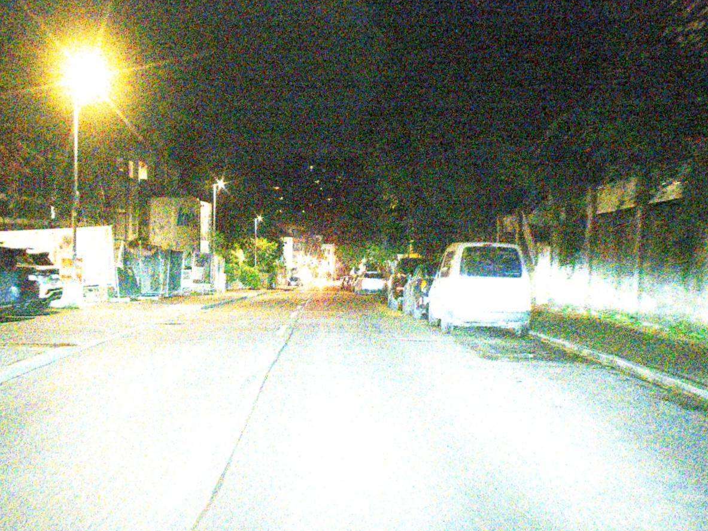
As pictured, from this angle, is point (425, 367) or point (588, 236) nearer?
point (425, 367)

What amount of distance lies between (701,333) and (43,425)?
38.5 feet

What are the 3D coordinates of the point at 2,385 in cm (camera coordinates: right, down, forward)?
(-405, 132, 1118)

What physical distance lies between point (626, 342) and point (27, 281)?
512 inches

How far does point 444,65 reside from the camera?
86.1 feet

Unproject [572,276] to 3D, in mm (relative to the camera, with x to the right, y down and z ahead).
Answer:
(5790, 281, 25635)

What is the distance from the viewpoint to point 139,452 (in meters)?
7.31

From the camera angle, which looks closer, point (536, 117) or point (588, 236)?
point (588, 236)

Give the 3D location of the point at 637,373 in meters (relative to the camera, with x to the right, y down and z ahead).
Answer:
(3.74, 1.36, 12.75)

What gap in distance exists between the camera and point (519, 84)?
26095mm

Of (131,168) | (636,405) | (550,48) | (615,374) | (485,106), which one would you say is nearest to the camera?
(636,405)

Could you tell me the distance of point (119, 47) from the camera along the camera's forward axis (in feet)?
163

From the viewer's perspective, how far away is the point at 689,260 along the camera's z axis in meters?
17.0

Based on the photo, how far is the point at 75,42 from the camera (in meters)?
41.7

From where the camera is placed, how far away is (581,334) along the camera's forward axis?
690 inches

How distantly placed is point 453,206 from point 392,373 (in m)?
27.2

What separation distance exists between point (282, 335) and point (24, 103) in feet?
84.4

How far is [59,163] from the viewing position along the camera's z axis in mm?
43856

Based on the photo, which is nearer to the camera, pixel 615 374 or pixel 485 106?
pixel 615 374

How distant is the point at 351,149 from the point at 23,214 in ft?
118

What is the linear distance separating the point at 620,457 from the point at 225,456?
9.64 feet

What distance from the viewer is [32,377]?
11943mm

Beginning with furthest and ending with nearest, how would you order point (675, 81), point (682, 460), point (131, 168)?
1. point (131, 168)
2. point (675, 81)
3. point (682, 460)
